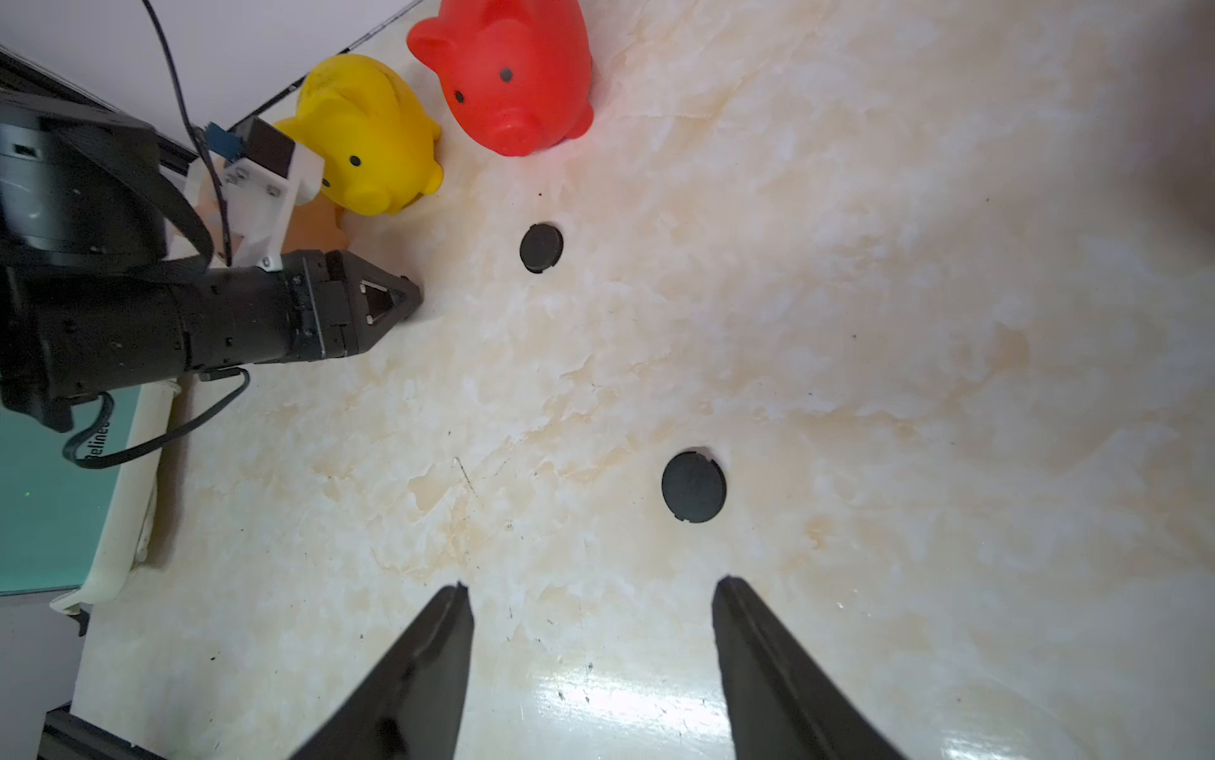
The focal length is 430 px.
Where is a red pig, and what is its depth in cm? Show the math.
Location: (517, 79)
Endpoints: (439, 77), (590, 77)
Apparent span = 590 − 439 = 151 px
Actual span ≈ 10.0 cm
Depth = focal length × actual span / apparent span = 430 × 10.0 / 151 = 28.5 cm
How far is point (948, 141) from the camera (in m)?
0.223
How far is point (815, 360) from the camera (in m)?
0.229
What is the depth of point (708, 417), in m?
0.247
